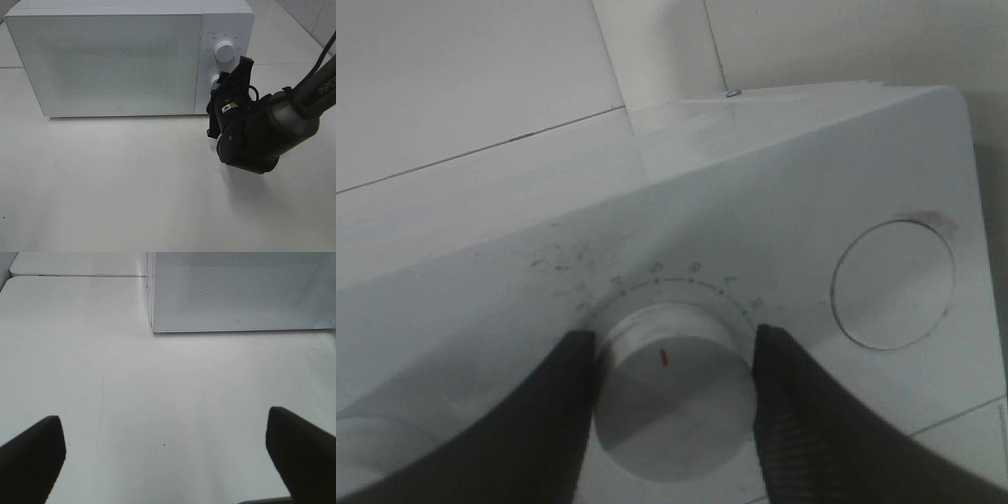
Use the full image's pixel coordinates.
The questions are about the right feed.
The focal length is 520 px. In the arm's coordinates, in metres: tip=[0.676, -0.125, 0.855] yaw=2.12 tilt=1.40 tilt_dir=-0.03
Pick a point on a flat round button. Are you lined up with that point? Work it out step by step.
Flat round button: at (891, 286)
Where the gripper would land if lowered vertically: (673, 368)
Gap right in the image ≈ -0.002 m
Gap up in the image ≈ -0.009 m, after correcting for the viewing angle (in raw pixels, the point is above the landing spot)
Image right, in the arm's axes = (cos(yaw), sin(yaw)) = (cos(2.12), sin(2.12)) = (-0.522, 0.853)
Image up, in the arm's axes = (-sin(yaw), cos(yaw)) = (-0.853, -0.522)
Move = gap right × image right + gap up × image up = -0.002 × (-0.522, 0.853) + (-0.009) × (-0.853, -0.522) = (0.009, 0.003) m
Target = tip + move = (0.676, -0.125) + (0.009, 0.003) = (0.685, -0.122) m
Length of the move = √(0.009² + 0.003²) = 0.009 m
Lined up (within 0.02 m)? 0.009 < 0.02, so yes
